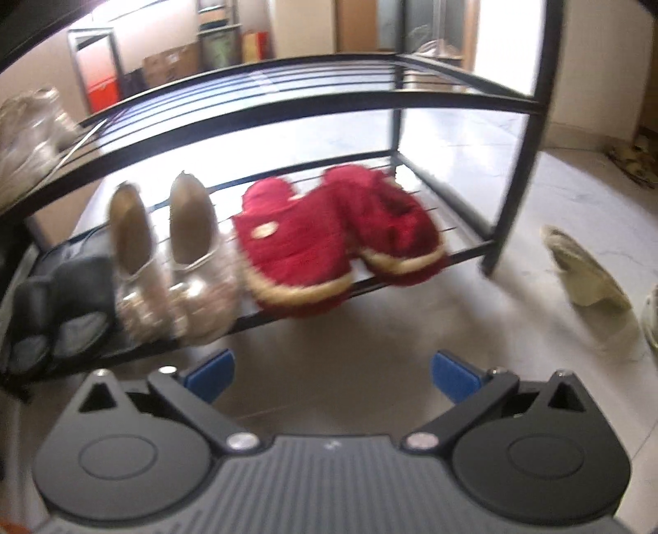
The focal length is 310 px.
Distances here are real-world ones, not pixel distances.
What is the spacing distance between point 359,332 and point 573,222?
0.56 meters

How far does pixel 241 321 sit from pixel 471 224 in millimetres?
353

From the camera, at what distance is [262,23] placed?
77.58 inches

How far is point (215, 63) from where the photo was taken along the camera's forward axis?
2101mm

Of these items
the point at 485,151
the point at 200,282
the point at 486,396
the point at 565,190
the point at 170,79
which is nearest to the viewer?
the point at 486,396

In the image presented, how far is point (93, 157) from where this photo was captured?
5.70 inches

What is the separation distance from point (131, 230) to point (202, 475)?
408 millimetres

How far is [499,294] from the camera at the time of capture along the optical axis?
1.313ft

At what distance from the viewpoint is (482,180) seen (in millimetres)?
621

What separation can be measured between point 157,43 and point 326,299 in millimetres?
3006

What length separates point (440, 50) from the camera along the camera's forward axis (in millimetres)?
985

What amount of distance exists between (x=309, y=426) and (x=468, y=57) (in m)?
1.30

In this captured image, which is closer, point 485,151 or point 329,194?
point 329,194

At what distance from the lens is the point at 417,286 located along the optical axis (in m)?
0.42

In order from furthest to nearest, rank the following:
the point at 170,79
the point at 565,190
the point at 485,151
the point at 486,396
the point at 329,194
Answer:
1. the point at 170,79
2. the point at 485,151
3. the point at 565,190
4. the point at 329,194
5. the point at 486,396

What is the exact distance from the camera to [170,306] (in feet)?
1.01

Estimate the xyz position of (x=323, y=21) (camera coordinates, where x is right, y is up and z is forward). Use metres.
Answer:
(-0.076, 2.180, 1.917)

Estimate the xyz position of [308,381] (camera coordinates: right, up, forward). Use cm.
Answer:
(-2.8, -12.0, 33.5)

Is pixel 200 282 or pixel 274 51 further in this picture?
pixel 274 51

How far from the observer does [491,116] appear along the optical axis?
89.5 centimetres

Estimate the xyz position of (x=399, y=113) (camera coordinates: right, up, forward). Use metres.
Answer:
(0.130, 0.316, 0.518)

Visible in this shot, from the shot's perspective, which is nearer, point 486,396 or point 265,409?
point 486,396

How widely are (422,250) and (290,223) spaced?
0.17 m
